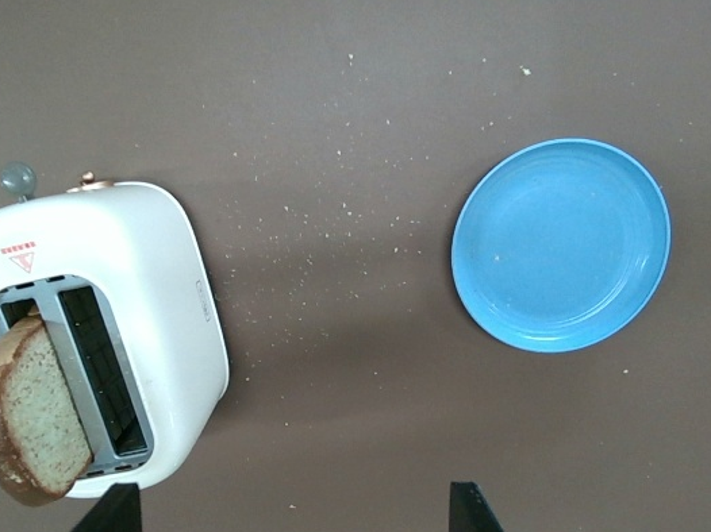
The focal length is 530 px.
Input: As seen in the photo, which lies farther from the camera: the white toaster or the blue plate?
Output: The blue plate
Input: I need the width of the blue plate.
Output: 7.7 inches
Input: Using depth, how far is the white toaster seen at (152, 305) from the blue plate seen at (562, 243)?
Output: 14.6 inches
